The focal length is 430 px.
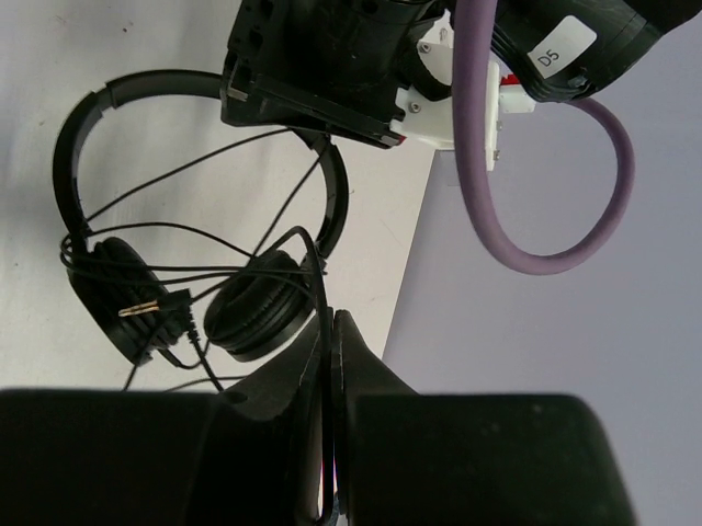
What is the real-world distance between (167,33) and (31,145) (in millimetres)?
129

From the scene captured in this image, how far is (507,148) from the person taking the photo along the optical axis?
602 mm

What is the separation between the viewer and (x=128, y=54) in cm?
30.9

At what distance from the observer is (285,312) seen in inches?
9.30

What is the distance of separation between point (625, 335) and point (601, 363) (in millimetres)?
43

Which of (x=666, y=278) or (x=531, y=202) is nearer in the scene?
(x=666, y=278)

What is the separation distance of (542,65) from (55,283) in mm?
337

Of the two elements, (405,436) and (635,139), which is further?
(635,139)

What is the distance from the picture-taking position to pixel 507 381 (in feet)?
1.912

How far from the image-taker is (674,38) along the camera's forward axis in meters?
0.485

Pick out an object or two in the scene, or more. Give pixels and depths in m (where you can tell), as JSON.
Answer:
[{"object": "gold plug", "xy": [137, 310], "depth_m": 0.213}, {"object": "thick purple cable", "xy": [478, 143]}]

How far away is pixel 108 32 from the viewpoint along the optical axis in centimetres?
29.5

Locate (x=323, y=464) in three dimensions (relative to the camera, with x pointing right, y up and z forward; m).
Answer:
(-0.004, -0.024, 0.054)

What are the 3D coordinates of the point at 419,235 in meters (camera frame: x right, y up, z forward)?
(0.108, 0.054, 0.680)

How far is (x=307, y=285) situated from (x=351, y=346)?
140mm

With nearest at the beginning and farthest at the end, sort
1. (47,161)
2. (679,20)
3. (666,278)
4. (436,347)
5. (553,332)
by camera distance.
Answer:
(679,20) → (47,161) → (666,278) → (553,332) → (436,347)

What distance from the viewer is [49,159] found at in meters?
0.289

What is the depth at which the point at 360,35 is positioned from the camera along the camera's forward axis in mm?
178
